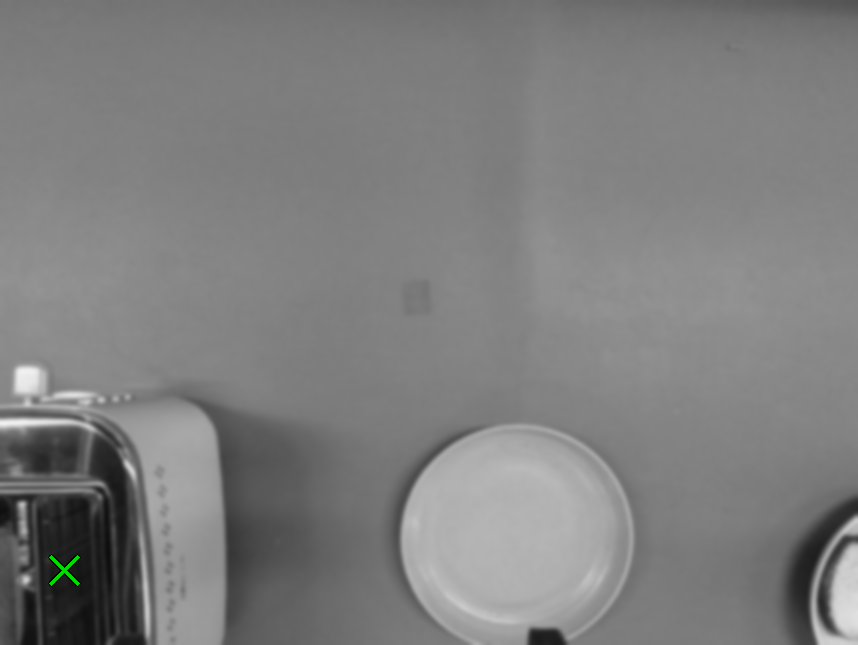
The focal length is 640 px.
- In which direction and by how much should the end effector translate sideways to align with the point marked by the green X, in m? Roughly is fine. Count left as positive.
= +0.21
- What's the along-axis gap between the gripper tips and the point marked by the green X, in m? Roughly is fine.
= 0.27
